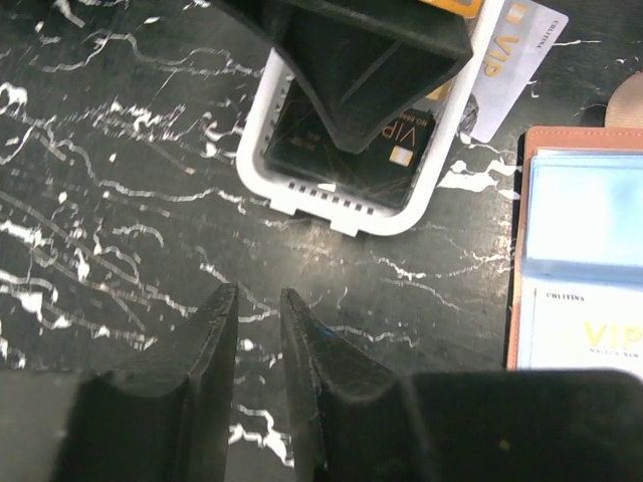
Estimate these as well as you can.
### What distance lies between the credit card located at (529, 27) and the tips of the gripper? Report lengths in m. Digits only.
0.239

